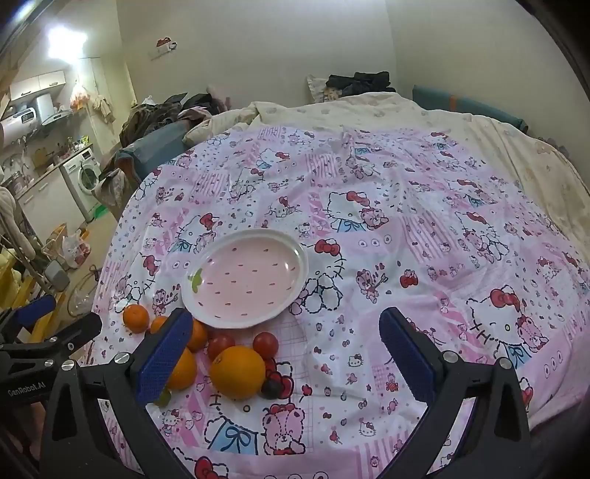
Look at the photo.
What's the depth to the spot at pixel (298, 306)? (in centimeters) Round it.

29 centimeters

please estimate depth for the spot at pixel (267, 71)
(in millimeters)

1255 millimeters

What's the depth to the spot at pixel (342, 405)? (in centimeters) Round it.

18 centimeters

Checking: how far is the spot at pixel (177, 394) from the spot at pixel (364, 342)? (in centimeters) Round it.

23 centimeters

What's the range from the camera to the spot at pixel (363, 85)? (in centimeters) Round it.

119 centimeters

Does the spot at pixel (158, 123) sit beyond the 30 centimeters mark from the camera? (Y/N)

Y

